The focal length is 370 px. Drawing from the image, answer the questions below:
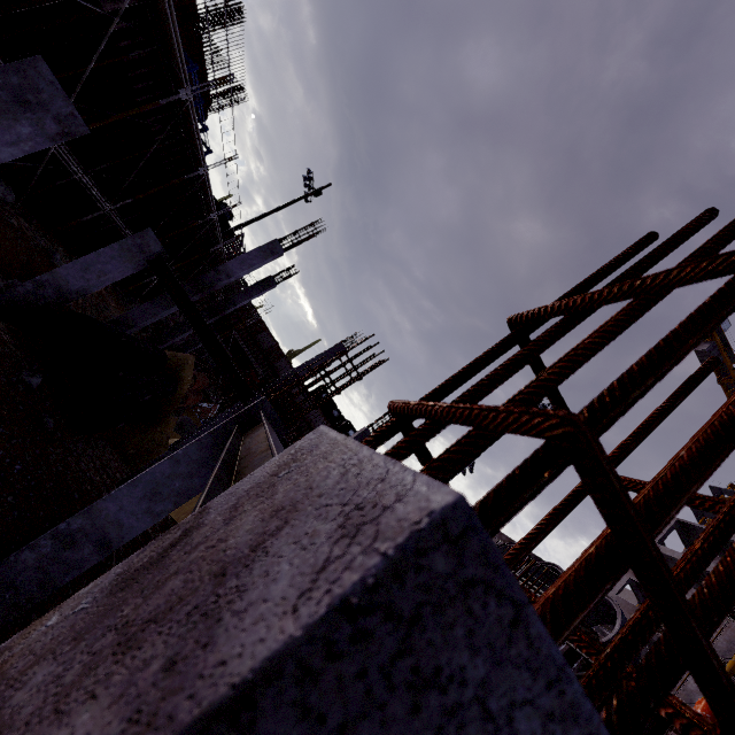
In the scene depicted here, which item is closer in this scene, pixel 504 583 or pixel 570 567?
pixel 504 583

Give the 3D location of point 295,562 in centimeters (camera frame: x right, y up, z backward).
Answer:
(-6, -17, -33)

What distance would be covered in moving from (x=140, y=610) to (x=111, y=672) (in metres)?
0.10

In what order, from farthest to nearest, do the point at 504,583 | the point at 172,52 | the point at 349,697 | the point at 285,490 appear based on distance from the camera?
the point at 172,52
the point at 285,490
the point at 504,583
the point at 349,697

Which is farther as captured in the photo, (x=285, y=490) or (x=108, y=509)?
(x=108, y=509)

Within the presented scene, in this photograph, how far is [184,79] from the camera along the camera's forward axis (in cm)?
1046

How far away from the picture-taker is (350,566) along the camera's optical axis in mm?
274

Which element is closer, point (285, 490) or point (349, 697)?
point (349, 697)

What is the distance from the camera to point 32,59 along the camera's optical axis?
4.48m

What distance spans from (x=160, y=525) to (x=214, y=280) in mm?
35484

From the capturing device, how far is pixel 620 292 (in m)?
0.66

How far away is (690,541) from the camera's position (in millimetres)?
37469

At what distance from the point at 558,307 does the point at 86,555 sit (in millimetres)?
5655

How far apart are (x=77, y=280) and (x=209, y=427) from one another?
465cm

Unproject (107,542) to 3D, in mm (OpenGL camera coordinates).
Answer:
(-3119, -2100, -4406)

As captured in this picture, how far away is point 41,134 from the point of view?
4777 mm

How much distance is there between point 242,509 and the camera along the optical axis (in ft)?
1.90

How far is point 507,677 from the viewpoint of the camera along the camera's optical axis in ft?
0.92

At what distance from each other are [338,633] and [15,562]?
19.4 ft

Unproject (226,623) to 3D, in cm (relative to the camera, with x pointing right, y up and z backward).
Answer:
(-11, -21, -30)

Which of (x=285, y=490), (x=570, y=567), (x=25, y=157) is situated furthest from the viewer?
(x=25, y=157)

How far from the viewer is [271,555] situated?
0.37m

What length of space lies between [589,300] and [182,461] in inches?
198
